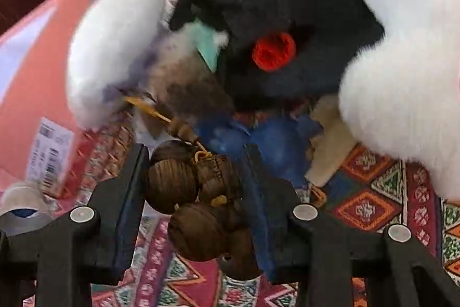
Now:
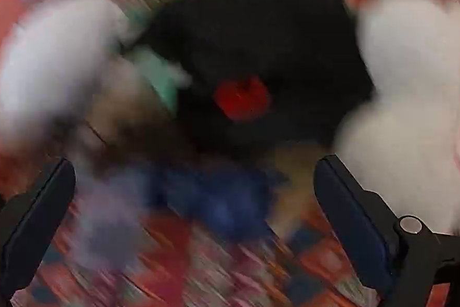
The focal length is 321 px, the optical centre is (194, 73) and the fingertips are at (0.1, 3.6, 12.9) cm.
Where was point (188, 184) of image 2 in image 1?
[235, 139]
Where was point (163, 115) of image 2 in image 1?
[210, 78]
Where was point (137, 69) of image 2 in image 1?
[185, 39]
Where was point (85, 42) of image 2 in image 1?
[138, 21]
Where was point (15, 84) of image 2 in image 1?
[81, 67]
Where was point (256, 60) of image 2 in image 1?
[280, 13]
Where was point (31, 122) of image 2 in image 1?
[100, 98]
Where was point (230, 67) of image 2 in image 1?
[258, 22]
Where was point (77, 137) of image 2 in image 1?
[141, 107]
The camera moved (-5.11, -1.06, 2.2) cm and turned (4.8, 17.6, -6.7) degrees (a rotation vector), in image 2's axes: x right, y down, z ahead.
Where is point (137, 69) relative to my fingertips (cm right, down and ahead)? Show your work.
Same point in image 1: (185, 39)
Lens distortion: small
With the camera's turn undone = (185, 39) rotated by (-4.8, -17.6, 6.7) degrees = (85, 58)
Shift in x = 85 - 137 = -52 px
Pixels from centre = 85 - 194 = -109 px
Depth = (focal length * move right - pixels from centre * move ahead) / shift = (321 * (-5.11) - (-109) * 2.2) / (-52) = (-1640.31 - (-239.8)) / (-52) = -1400.51 / (-52) = 26.9 cm
Right of the camera = (x - centre x) * depth / focal length = (137 - 194) * 26.9 / 321 = -4.8 cm
Down from the camera = (y - centre y) * depth / focal length = (69 - 73) * 26.9 / 321 = -0.3 cm
Offset = (right, down, depth) - fingertips = (-4.8, -0.3, 26.9) - (0.1, 3.6, 12.9) = (-4.9, -3.9, 14.0) cm
If I closed now, would that point be between the fingertips? no
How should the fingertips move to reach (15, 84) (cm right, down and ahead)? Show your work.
Same point in image 1: (81, 67)
Lens distortion: too large to triangulate
Depth by eye: about 21.4 cm
Right of the camera: about -13.4 cm
Down from the camera: about 0.9 cm
Offset = (right, down, depth) - fingertips = (-13.4, 0.9, 21.4) - (0.1, 3.6, 12.9) = (-13.5, -2.7, 8.5) cm
If I closed now, would that point be between the fingertips? no
